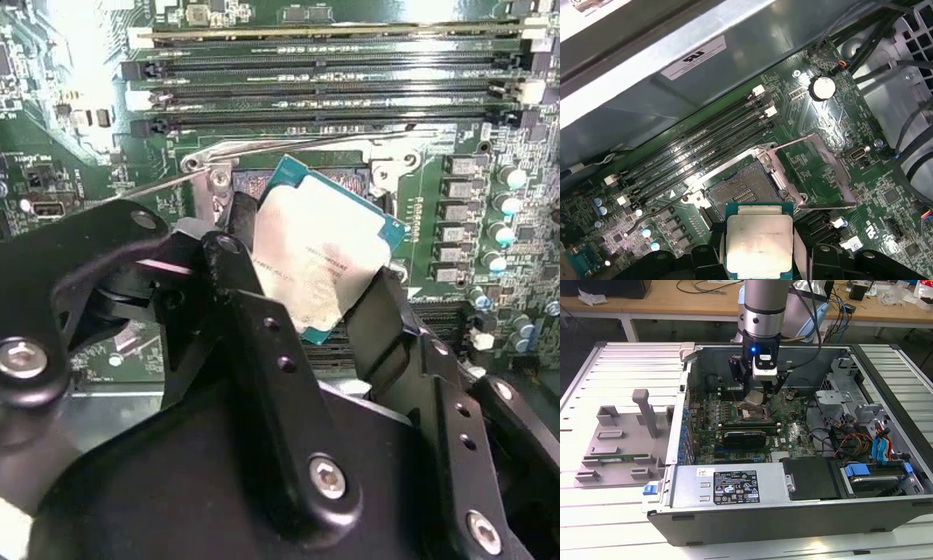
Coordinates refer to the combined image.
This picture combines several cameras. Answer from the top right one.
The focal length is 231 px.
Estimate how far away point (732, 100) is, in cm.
21.1
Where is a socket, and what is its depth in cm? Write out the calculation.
Pixel: (743, 189)
Endpoints: (717, 212), (769, 180)
Apparent size = √((769 - 717)² + (212 - 180)²) = 61 px
Actual size ≈ 5.7 cm
Distance from the camera = focal length · actual size / apparent size = 231 · 5.7 / 61 = 21.6 cm
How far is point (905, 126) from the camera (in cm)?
16.7
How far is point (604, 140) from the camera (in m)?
0.15
